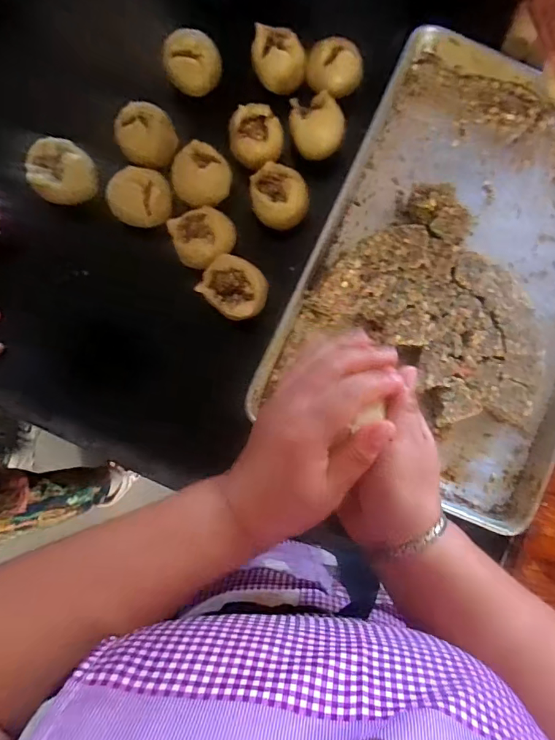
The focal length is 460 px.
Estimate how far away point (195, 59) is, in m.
0.602
